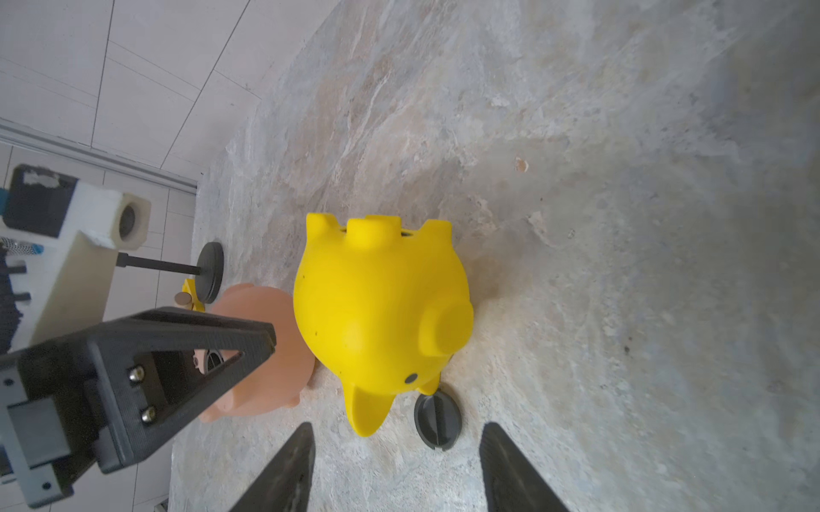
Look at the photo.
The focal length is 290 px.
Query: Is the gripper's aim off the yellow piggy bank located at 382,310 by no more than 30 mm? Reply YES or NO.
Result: YES
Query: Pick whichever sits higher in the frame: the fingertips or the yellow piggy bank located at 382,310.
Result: the yellow piggy bank located at 382,310
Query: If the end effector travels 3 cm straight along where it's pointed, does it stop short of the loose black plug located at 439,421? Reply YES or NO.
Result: YES
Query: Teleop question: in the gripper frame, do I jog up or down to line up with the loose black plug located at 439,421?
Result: down
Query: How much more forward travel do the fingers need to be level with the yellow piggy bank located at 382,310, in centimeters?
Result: 5 cm
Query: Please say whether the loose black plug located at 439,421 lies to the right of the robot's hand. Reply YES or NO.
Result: YES
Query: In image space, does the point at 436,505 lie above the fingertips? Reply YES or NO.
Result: NO
